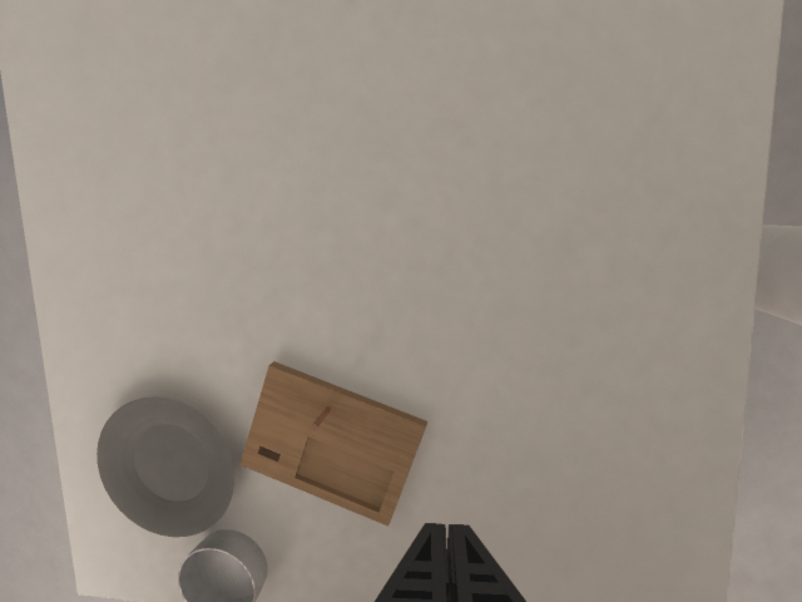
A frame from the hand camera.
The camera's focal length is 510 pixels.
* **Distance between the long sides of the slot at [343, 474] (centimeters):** 4.6
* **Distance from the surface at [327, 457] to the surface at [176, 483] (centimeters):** 16.9
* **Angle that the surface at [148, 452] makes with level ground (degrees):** 0
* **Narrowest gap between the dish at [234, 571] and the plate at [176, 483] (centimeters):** 0.9
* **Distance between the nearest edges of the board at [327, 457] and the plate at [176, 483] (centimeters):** 0.6
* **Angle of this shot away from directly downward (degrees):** 14
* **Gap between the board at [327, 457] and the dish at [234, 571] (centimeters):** 7.9
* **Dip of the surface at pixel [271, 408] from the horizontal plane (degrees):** 0
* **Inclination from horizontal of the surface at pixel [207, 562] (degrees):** 0
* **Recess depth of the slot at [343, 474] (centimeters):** 0.8
